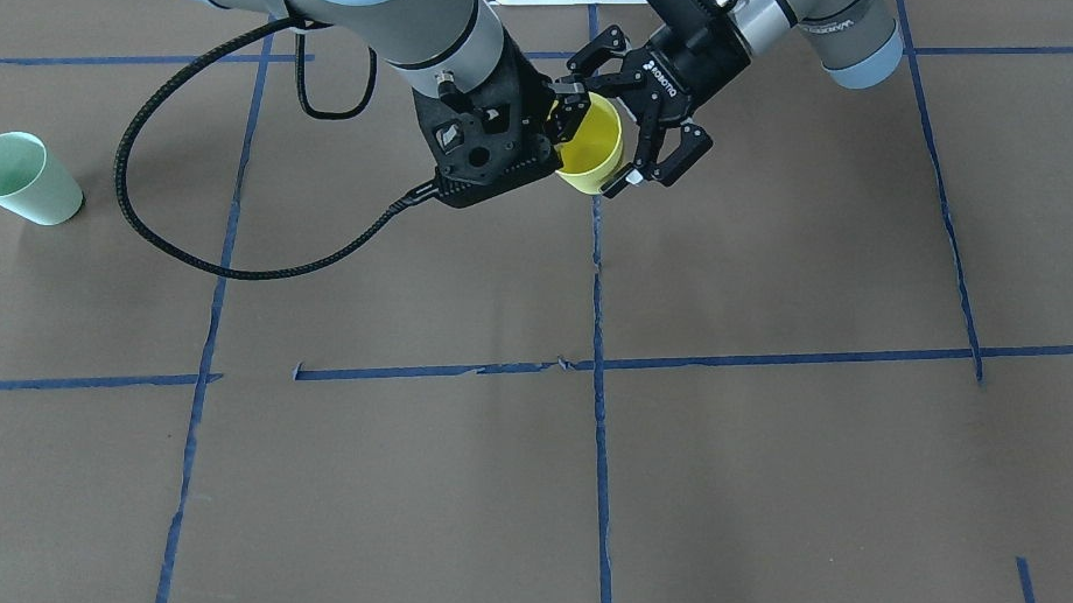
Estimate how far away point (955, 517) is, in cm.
78.5
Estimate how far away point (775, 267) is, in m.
0.889
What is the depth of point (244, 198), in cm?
88.9
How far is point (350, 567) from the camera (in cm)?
74.8
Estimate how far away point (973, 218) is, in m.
0.926
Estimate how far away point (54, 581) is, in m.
0.730
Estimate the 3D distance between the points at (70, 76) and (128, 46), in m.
0.074
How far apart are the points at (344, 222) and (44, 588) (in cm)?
43.1
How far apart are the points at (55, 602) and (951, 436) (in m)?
0.857
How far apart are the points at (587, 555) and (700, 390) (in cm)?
19.6
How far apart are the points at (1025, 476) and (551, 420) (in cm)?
48.0
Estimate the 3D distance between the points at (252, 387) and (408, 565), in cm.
24.3
